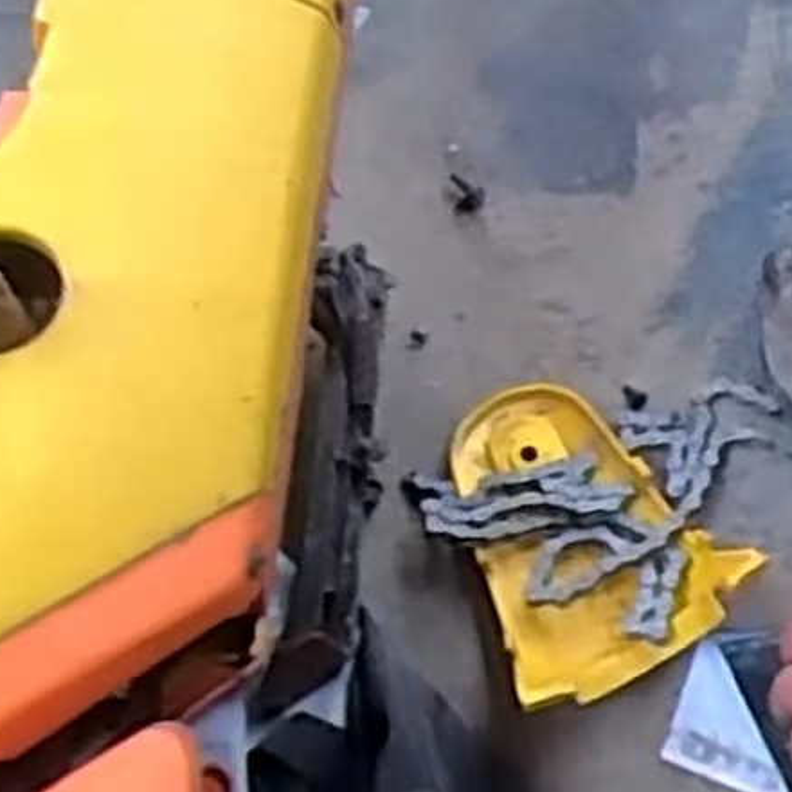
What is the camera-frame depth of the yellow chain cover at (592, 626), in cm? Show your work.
Opposite edges: (454, 430), (701, 641)
Real span parallel to the image plane ≈ 15.2 cm
Span in the image = √((701 - 454)² + (641 - 430)²) = 325 px
Focal length ≈ 1380 px
Distance from the camera = focal length · real span / span in the image = 1380 · 15.2 / 325 = 64.5 cm
